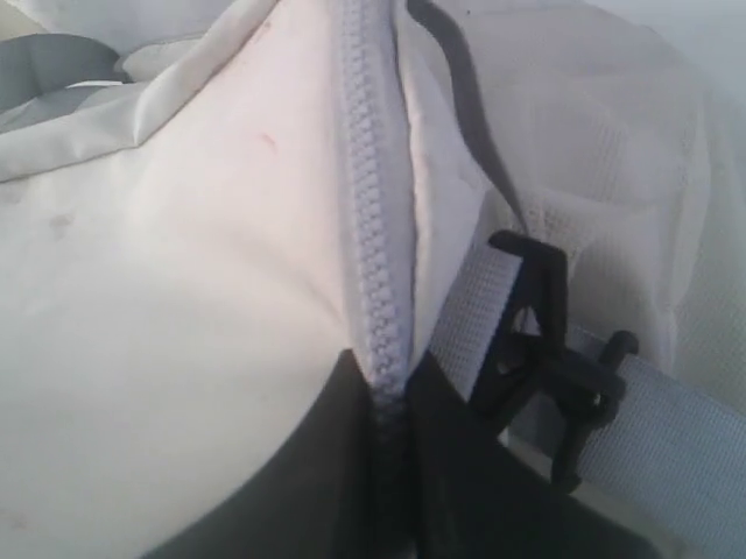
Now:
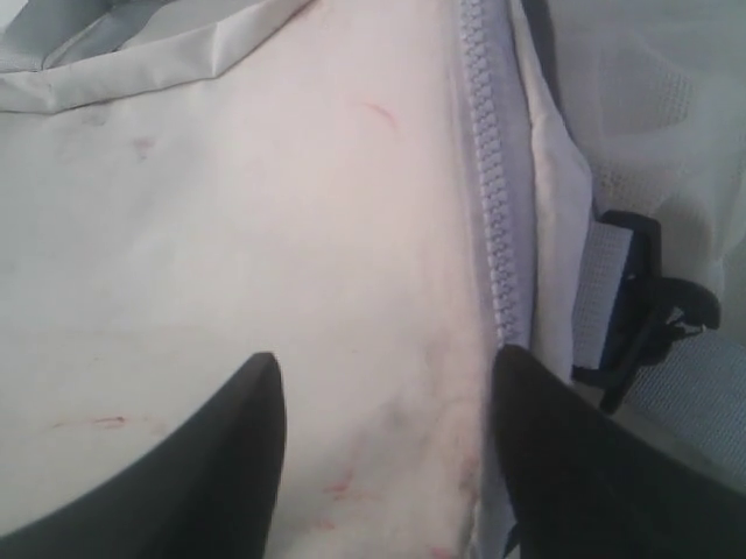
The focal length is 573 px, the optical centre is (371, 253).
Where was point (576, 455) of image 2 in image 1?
on the gripper
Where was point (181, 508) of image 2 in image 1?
on the gripper
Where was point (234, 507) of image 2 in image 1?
on the gripper
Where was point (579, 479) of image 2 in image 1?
on the gripper
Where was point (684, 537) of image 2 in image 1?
on the gripper
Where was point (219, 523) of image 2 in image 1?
on the gripper
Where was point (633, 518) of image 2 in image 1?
on the gripper
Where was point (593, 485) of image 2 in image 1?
on the gripper
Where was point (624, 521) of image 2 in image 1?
on the gripper
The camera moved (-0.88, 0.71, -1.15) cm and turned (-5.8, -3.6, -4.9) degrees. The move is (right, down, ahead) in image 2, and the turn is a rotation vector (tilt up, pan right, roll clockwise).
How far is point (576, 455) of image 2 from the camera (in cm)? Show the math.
Same point in image 1: it moves with the camera, so can't triangulate
Estimated depth ≈ 7.7 cm
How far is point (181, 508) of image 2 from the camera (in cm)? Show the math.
Same point in image 1: it moves with the camera, so can't triangulate
Estimated depth ≈ 6.8 cm
